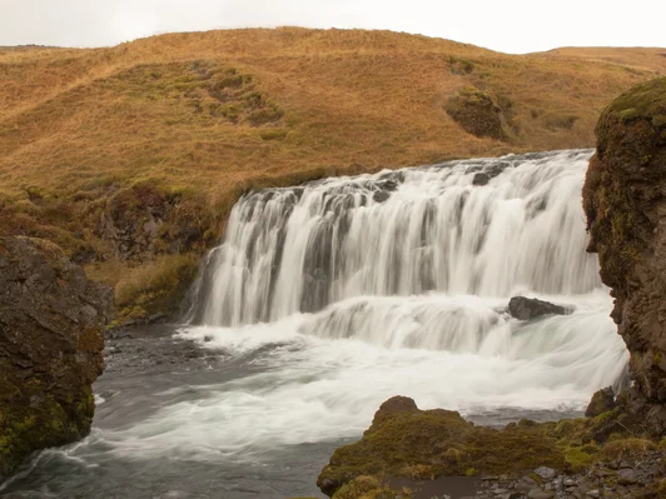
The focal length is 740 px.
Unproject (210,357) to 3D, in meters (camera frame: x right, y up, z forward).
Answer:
(-3.54, -3.12, 21.47)

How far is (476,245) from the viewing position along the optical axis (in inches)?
909

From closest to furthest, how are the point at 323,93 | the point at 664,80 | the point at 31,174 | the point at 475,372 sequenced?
the point at 664,80, the point at 475,372, the point at 31,174, the point at 323,93

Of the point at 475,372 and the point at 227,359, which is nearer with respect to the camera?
the point at 475,372

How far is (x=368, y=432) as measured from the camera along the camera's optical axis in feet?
35.3

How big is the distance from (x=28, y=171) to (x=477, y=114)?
25621mm

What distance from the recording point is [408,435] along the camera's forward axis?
33.5 feet

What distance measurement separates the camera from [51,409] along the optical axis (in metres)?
12.8

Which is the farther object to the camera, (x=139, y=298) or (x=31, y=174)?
(x=31, y=174)

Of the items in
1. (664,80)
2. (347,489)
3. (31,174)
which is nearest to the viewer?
(347,489)

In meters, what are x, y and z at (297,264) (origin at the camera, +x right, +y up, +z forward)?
(-1.27, -0.54, 26.38)

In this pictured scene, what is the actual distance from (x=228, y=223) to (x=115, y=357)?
360 inches

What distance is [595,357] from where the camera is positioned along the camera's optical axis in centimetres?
1477

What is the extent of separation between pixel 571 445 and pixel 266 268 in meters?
18.0

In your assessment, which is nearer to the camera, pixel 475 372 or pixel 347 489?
pixel 347 489

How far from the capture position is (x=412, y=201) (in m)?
25.6

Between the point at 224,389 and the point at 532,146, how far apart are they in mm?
28953

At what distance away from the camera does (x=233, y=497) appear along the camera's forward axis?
1124cm

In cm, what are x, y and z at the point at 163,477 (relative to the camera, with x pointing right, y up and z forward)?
(-279, -375, 1219)

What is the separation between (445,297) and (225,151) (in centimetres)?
2101

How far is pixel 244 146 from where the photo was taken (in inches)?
1607

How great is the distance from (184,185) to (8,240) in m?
20.1

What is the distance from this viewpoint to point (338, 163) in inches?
1422
